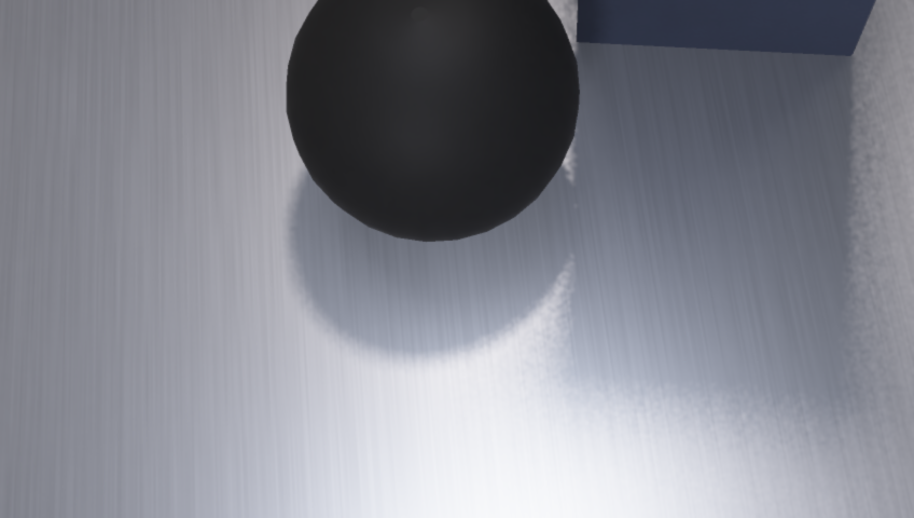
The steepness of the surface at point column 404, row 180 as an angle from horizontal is 63°.
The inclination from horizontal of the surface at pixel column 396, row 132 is 43°.
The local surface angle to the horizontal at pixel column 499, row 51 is 35°.
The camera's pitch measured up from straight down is 22°.
